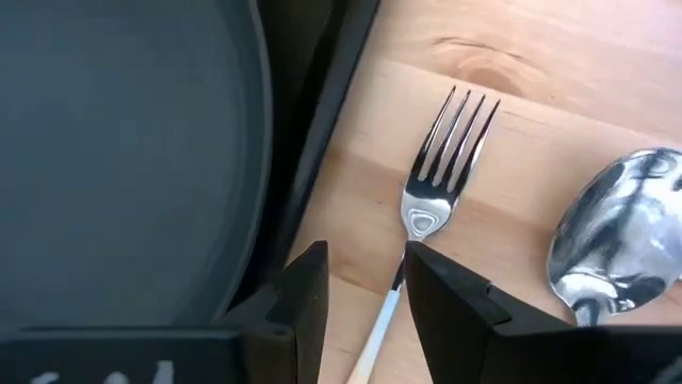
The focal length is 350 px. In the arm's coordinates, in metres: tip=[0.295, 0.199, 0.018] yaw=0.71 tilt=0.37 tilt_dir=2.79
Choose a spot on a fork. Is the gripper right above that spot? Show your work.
Fork: pixel (429, 198)
Where the gripper would land: (376, 239)
Offset right in the picture ≈ 0.019 m
Offset up in the picture ≈ 0.015 m
Picture right, in the arm's axes = (cos(yaw), sin(yaw)) = (cos(0.71), sin(0.71)) = (0.758, 0.652)
Picture up, in the arm's axes = (-sin(yaw), cos(yaw)) = (-0.652, 0.758)
Move = offset right × picture right + offset up × picture up = 0.019 × (0.758, 0.652) + 0.015 × (-0.652, 0.758) = (0.005, 0.024) m
New position = tip + move = (0.295, 0.199) + (0.005, 0.024) = (0.300, 0.223) m
Distance to move = √(0.005² + 0.024²) = 0.025 m
Lined up (within 0.02 m)? 0.025 ≥ 0.02, so no
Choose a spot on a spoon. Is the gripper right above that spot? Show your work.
Spoon: pixel (614, 262)
Where the gripper would land: (376, 239)
Offset right in the picture ≈ 0.071 m
Offset up in the picture ≈ -0.002 m
Picture right, in the arm's axes = (cos(yaw), sin(yaw)) = (cos(0.71), sin(0.71)) = (0.758, 0.652)
Picture up, in the arm's axes = (-sin(yaw), cos(yaw)) = (-0.652, 0.758)
Move = offset right × picture right + offset up × picture up = 0.071 × (0.758, 0.652) + (-0.002) × (-0.652, 0.758) = (0.055, 0.045) m
New position = tip + move = (0.295, 0.199) + (0.055, 0.045) = (0.350, 0.244) m
Distance to move = √(0.055² + 0.045²) = 0.071 m
Lined up (within 0.02 m)? 0.071 ≥ 0.02, so no
